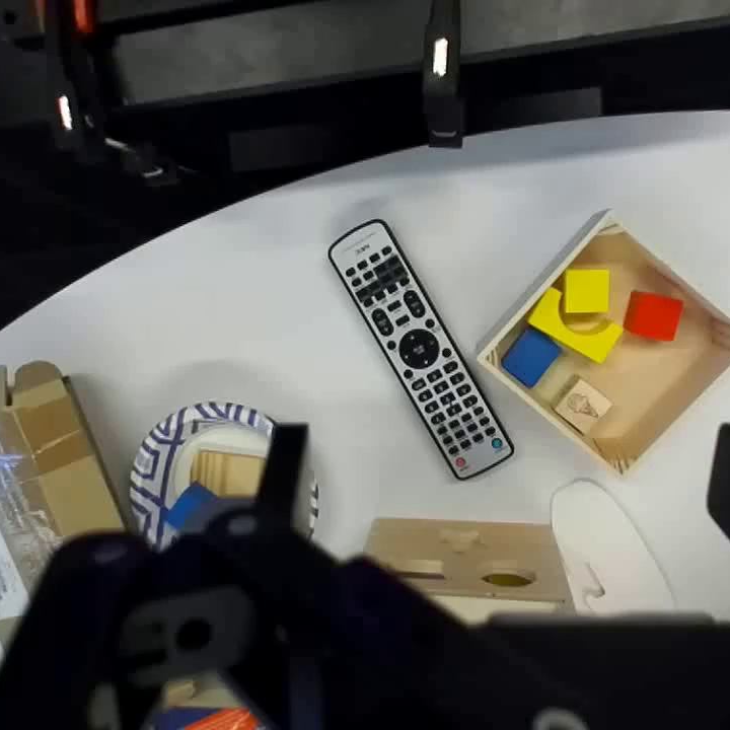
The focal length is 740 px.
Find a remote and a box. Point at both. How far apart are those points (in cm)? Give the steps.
Remote: pixel (369, 262), depth ≈ 55.6 cm
Box: pixel (0, 434), depth ≈ 55.0 cm
Difference across the image ≈ 30.1 cm
Depth difference = 55.6 - 55.0 = 0.6 cm
Straight-line distance = √(difference across the image² + depth difference²) = √(30.1² + 0.6²) = 30.1 cm
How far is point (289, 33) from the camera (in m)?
0.436
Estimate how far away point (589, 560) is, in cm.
58.9
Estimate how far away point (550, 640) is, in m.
0.092
